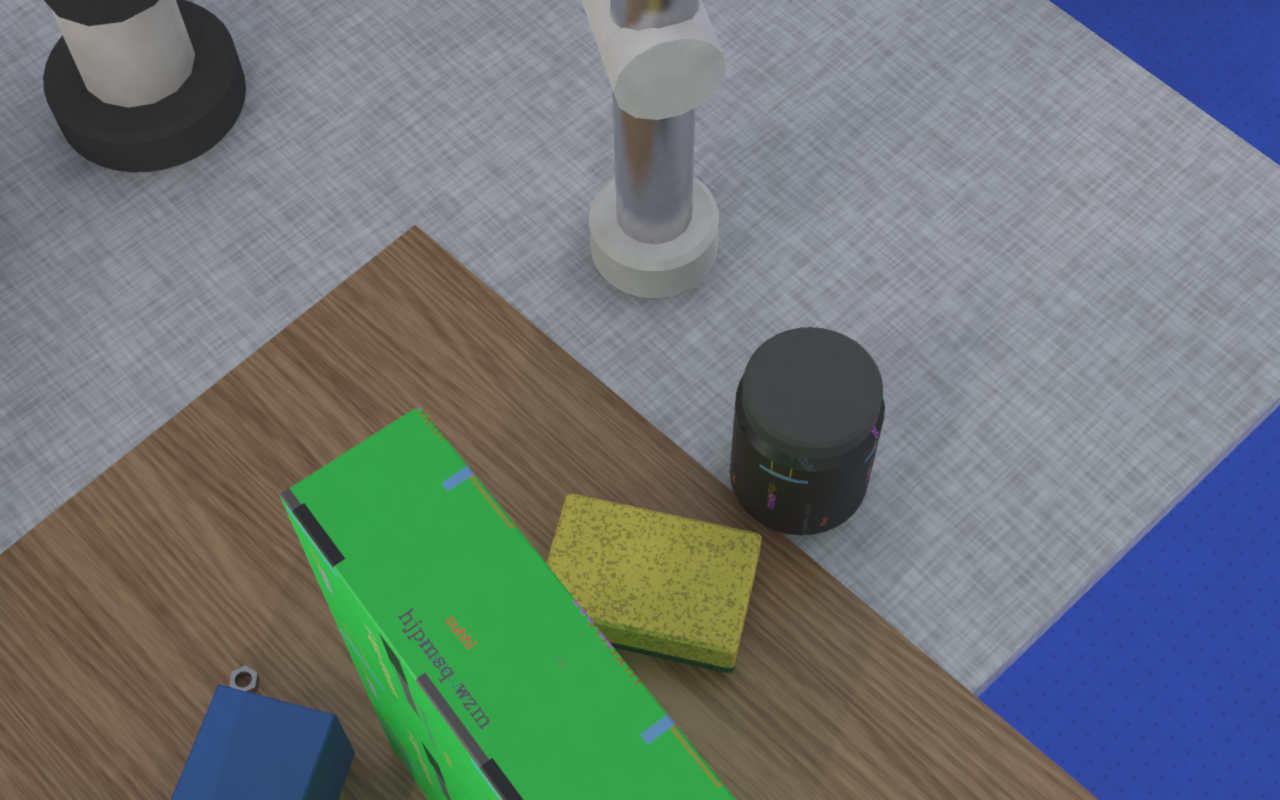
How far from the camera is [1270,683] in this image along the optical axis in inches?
64.74

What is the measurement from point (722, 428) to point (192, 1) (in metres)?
0.452

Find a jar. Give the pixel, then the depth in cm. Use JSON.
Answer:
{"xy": [806, 430], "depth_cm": 78.7}

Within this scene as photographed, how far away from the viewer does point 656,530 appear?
0.837m

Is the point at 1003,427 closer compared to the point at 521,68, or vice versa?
the point at 1003,427

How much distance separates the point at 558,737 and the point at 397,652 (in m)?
0.060

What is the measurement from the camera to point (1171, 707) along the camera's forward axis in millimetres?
1633

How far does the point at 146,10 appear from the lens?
0.918 metres

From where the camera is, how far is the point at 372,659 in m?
0.627

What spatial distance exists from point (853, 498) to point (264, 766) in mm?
315

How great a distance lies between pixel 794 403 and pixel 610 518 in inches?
4.54

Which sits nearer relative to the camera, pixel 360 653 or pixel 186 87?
pixel 360 653

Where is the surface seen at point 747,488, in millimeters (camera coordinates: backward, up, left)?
(-847, -45, -55)

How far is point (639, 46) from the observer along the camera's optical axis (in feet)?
2.520

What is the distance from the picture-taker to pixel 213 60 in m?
0.987

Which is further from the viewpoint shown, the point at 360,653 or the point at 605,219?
the point at 605,219

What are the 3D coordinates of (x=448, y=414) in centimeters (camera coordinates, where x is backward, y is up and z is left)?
(-90.6, -0.8, 10.4)

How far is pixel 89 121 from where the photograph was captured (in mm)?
965
